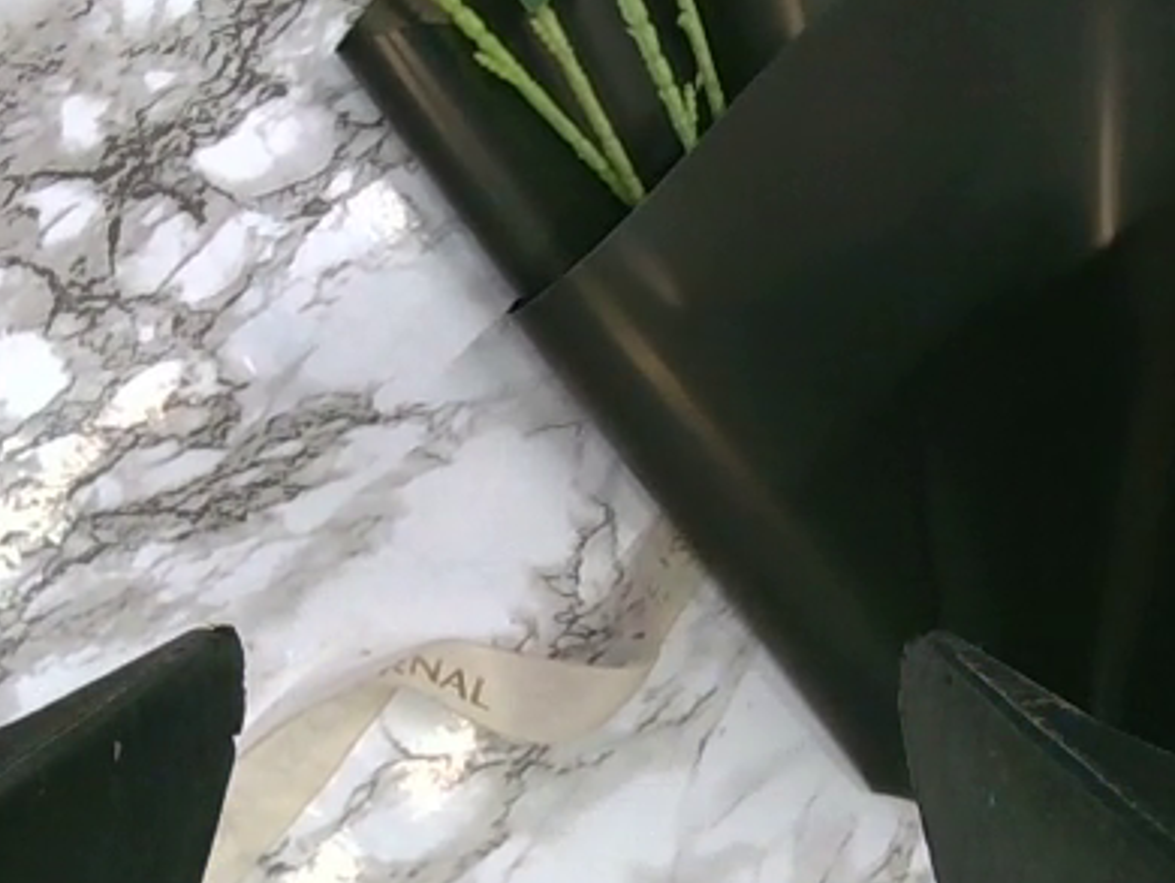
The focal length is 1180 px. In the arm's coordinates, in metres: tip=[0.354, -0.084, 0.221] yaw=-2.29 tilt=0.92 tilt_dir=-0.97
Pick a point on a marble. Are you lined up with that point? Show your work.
Marble: at (76, 342)
Spot straight below the gripper: (371, 578)
Gap right in the picture ≈ -0.079 m
Gap up in the picture ≈ 0.064 m
Picture right, in the arm's axes = (cos(yaw), sin(yaw)) = (cos(-2.29), sin(-2.29)) = (-0.659, -0.752)
Picture up, in the arm's axes = (-sin(yaw), cos(yaw)) = (0.752, -0.659)
Move = gap right × picture right + gap up × picture up = -0.079 × (-0.659, -0.752) + 0.064 × (0.752, -0.659) = (0.100, 0.017) m
New position = tip + move = (0.354, -0.084) + (0.100, 0.017) = (0.454, -0.067) m
Distance to move = √(0.100² + 0.017²) = 0.101 m
Lined up (within 0.02 m)? 0.101 ≥ 0.02, so no
